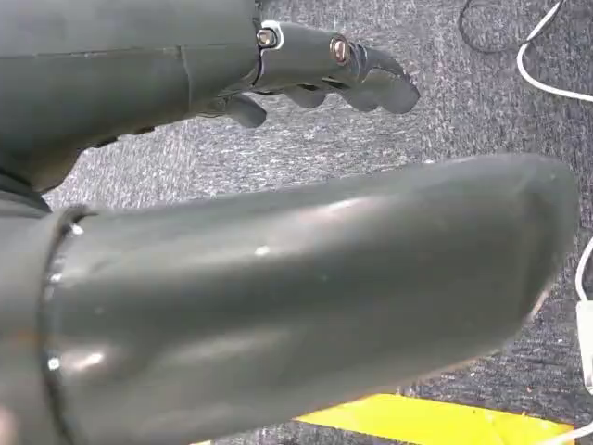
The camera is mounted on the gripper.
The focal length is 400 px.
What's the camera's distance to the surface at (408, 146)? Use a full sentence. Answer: The estimated depth of the surface at (408, 146) from the camera is 60.8 cm.
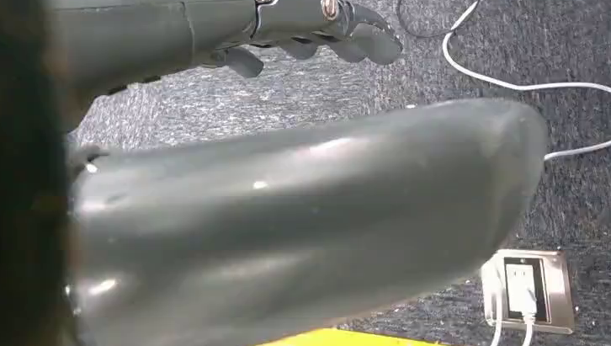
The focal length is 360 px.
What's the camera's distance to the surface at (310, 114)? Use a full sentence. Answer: The estimated depth of the surface at (310, 114) from the camera is 66.5 cm.
